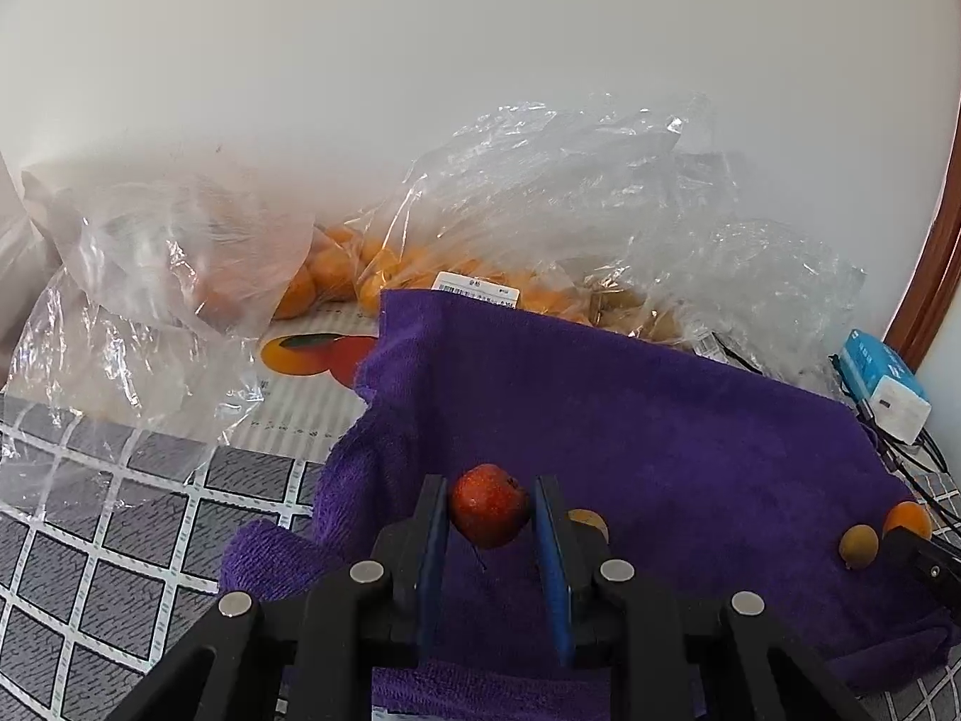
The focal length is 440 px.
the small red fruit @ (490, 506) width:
2.1 cm
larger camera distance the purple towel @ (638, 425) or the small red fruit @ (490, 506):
The purple towel
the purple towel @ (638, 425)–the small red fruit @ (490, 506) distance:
16.4 cm
